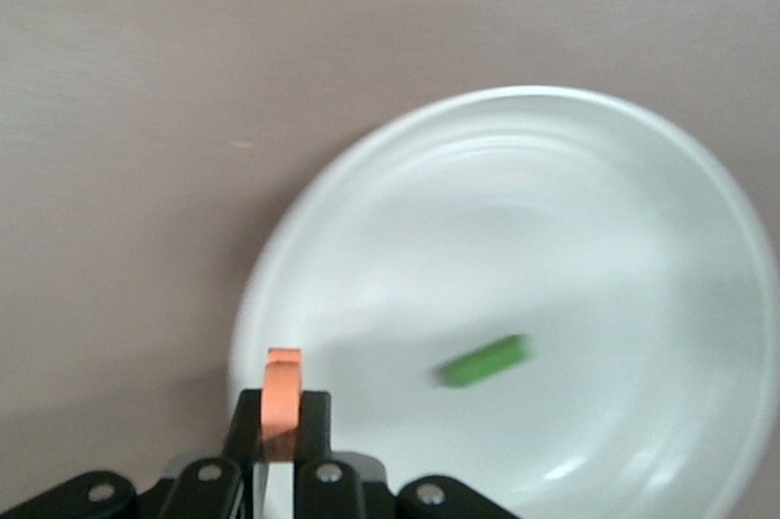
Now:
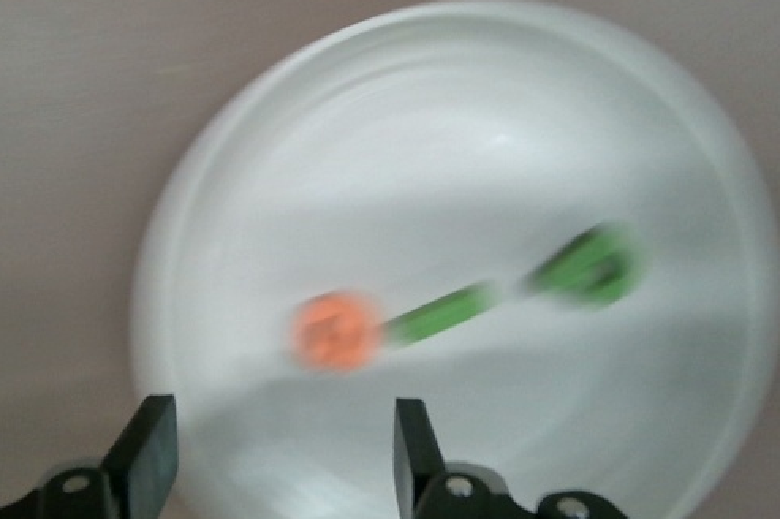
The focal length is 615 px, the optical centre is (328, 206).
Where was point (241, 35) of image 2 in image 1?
[312, 108]
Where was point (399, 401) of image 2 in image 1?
on the gripper
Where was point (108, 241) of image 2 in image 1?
[191, 305]
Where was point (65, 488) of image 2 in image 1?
on the gripper
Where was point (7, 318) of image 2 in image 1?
[94, 384]
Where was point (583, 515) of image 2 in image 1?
on the gripper
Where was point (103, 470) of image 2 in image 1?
on the gripper
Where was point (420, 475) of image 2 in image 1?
on the gripper
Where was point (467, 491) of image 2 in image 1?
on the gripper
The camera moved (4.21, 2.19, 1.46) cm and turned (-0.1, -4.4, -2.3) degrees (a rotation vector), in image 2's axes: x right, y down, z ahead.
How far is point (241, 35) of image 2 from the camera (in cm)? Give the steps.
Match in image 1: (312, 108)
Lens distortion: small
Corrected for the turn = (312, 108) rotated by (0.1, 4.4, 2.3) degrees = (363, 107)
Parallax in x = 363 - 241 = 122 px
Pixels from centre = 363 - 328 = 35 px
Depth = (focal length · move right - pixels from centre · move ahead) / parallax = (615 · 4.21 - 35 · 1.46) / 122 = (2589.15 - 51.1) / 122 = 2538.05 / 122 = 20.8 cm
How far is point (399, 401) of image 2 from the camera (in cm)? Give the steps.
Match in image 1: it moves with the camera, so can't triangulate
Depth by eye ≈ 15.0 cm
